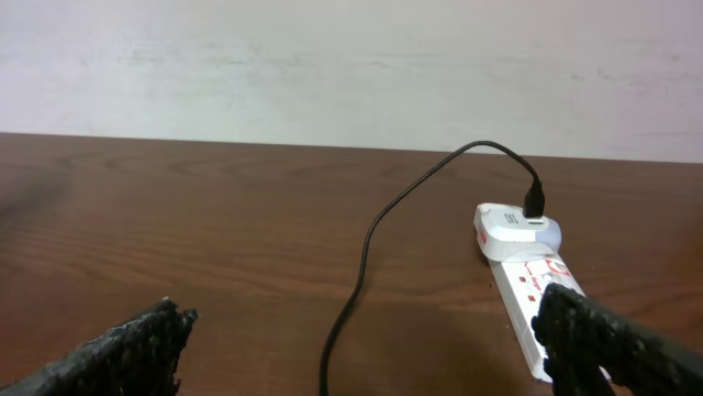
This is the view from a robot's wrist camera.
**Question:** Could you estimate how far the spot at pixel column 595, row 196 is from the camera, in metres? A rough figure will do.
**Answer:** 0.49 metres

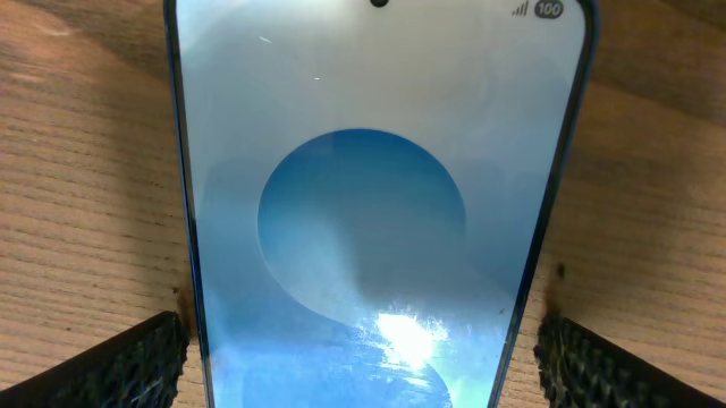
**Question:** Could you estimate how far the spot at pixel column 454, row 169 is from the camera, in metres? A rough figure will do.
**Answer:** 0.08 metres

